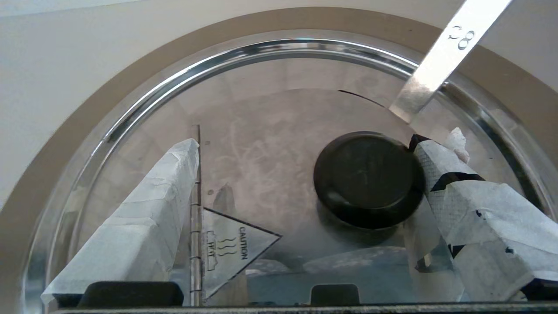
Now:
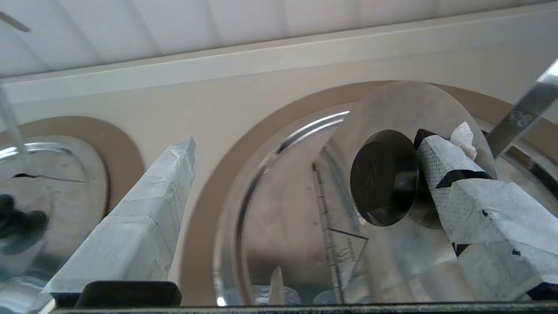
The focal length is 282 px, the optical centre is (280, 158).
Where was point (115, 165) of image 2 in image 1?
out of view
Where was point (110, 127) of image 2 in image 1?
out of view
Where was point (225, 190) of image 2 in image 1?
[54, 177]
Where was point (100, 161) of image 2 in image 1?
out of view
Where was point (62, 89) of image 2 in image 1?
out of view
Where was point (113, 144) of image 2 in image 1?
out of view
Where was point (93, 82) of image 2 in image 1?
out of view
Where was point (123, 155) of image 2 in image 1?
out of view
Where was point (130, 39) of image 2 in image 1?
out of view
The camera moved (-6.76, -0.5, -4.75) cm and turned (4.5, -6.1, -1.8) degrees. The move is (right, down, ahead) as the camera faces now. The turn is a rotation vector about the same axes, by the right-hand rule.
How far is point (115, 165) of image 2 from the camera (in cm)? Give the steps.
Match in image 1: out of view, so can't triangulate
Depth by eye ≈ 25.7 cm
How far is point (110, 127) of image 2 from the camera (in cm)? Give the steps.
Match in image 1: out of view, so can't triangulate
Depth by eye ≈ 28.7 cm
